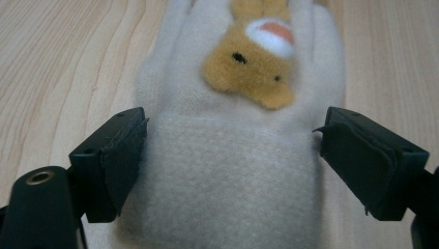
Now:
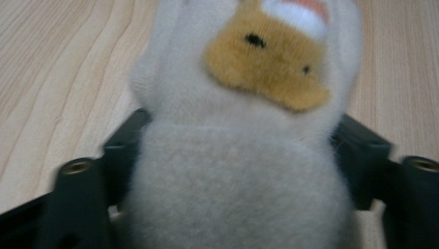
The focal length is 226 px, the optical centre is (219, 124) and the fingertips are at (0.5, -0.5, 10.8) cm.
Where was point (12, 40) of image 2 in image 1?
[49, 31]
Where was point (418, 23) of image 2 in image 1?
[380, 27]
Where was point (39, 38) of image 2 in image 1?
[71, 28]
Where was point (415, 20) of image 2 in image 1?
[378, 23]
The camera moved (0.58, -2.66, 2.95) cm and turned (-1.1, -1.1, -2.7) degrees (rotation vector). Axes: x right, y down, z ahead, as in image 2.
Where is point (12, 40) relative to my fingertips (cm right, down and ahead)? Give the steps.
In image 1: (49, 31)
Lens distortion: small
Without the rotation = (49, 31) rotated by (1.1, 1.1, 2.7) degrees = (59, 19)
Shift in x = 59 - 12 = 47 px
Pixels from centre = 59 - 219 = -160 px
Depth = (focal length × move right - pixels from centre × move ahead) / shift = (226 × 0.58 - (-160) × 2.95) / 47 = (131.08 - (-472)) / 47 = 603.08 / 47 = 12.8 cm
Right of the camera = (x - centre x) × depth / focal length = (12 - 219) × 12.8 / 226 = -11.7 cm
Down from the camera = (y - centre y) × depth / focal length = (40 - 124) × 12.8 / 226 = -4.8 cm
From the fingertips = (right, down, depth) - fingertips = (-11.7, -4.8, 12.8) - (0.5, -0.5, 10.8) = (-12.2, -4.3, 2.0) cm
Between the fingers? no
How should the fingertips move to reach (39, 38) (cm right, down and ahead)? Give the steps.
In image 1: (71, 28)
Lens distortion: small
Without the rotation = (71, 28) rotated by (1.1, 1.1, 2.7) degrees = (81, 17)
Shift in x = 81 - 39 = 42 px
Pixels from centre = 81 - 219 = -138 px
Depth = (focal length × move right - pixels from centre × move ahead) / shift = (226 × 0.58 - (-138) × 2.95) / 42 = (131.08 - (-407.1)) / 42 = 538.18 / 42 = 12.8 cm
Right of the camera = (x - centre x) × depth / focal length = (39 - 219) × 12.8 / 226 = -10.2 cm
Down from the camera = (y - centre y) × depth / focal length = (38 - 124) × 12.8 / 226 = -4.9 cm
From the fingertips = (right, down, depth) - fingertips = (-10.2, -4.9, 12.8) - (0.5, -0.5, 10.8) = (-10.7, -4.4, 2.0) cm
Between the fingers? no
